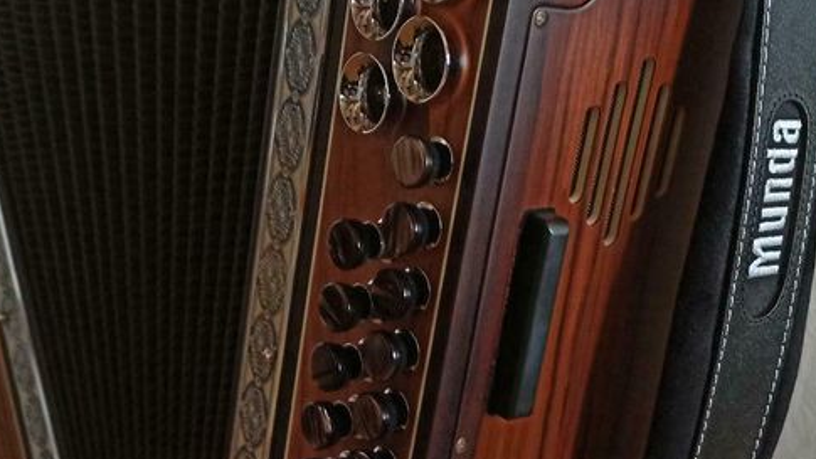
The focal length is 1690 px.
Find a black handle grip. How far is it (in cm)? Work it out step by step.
Pixel: (529, 313)
Edge pixels: (508, 416), (547, 209)
Size in the image = √((547 − 508)² + (416 − 209)²) = 211 px
Real size ≈ 6.9 cm
Depth = focal length × real size ÷ size in the image = 1690 × 6.9 ÷ 211 = 55.3 cm
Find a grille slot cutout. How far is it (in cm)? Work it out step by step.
Pixel: (626, 152)
Edge pixels: (601, 241), (657, 64)
Size in the image = √((657 − 601)² + (241 − 64)²) = 186 px
Real size ≈ 6.2 cm
Depth = focal length × real size ÷ size in the image = 1690 × 6.2 ÷ 186 = 56.3 cm
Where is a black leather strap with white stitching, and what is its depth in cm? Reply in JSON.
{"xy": [719, 348], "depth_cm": 58.5}
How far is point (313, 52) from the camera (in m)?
0.594
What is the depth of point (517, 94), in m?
0.534
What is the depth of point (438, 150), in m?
0.545
